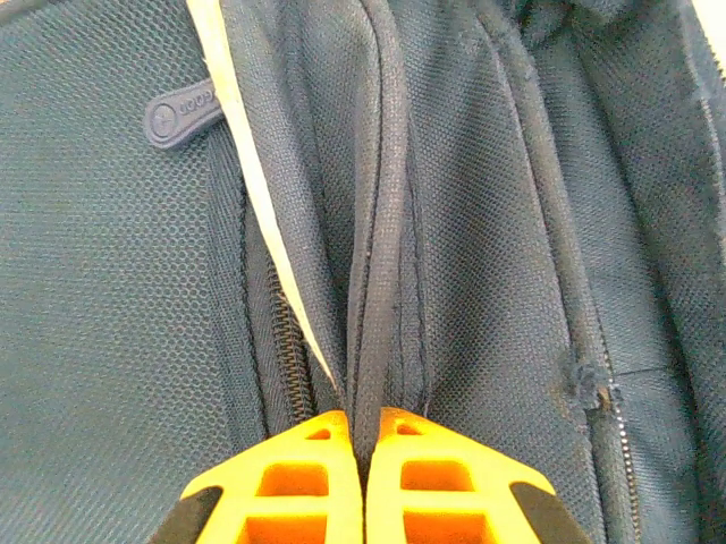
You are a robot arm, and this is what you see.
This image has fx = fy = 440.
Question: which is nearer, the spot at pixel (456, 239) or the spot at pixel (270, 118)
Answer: The spot at pixel (270, 118).

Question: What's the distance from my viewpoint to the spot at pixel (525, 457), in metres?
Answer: 0.109 m.

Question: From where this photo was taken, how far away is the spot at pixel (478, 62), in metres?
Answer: 0.118 m.

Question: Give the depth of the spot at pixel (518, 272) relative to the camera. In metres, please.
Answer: 0.113 m.

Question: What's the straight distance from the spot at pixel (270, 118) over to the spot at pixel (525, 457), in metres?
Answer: 0.099 m.

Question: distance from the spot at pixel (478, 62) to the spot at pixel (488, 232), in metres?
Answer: 0.046 m.

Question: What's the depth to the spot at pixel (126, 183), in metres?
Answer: 0.111 m.

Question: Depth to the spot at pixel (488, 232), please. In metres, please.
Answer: 0.116 m.

